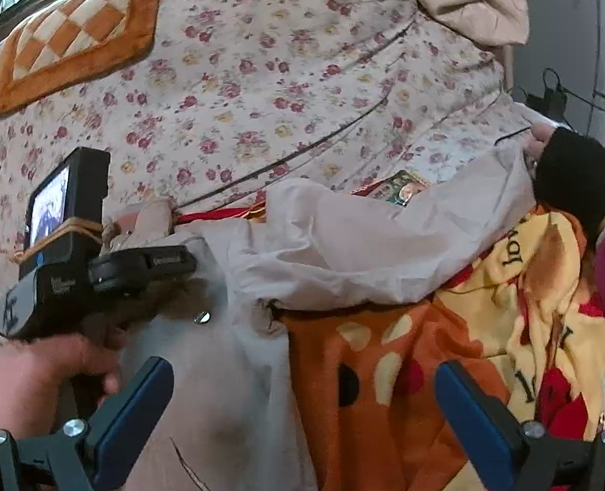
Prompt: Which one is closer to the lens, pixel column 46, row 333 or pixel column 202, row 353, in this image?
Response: Pixel column 46, row 333.

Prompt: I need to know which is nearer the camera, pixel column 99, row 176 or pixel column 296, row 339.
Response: Pixel column 99, row 176.

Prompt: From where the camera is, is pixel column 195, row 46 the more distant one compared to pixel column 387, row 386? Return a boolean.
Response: True

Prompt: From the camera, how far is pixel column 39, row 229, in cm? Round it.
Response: About 15 cm.

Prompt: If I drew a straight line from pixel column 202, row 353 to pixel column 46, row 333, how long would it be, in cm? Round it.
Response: About 13 cm.

